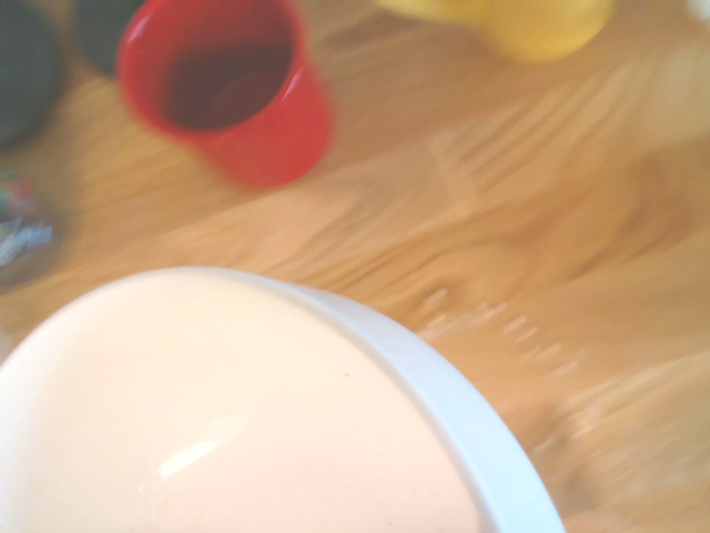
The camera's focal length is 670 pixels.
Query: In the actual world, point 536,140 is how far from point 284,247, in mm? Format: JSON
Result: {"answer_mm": 142}
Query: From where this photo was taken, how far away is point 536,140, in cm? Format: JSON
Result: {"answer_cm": 34.7}
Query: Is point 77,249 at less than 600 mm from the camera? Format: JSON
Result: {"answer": true}
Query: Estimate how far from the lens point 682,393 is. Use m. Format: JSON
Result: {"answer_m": 0.298}
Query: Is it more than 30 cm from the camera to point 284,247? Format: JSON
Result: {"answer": true}
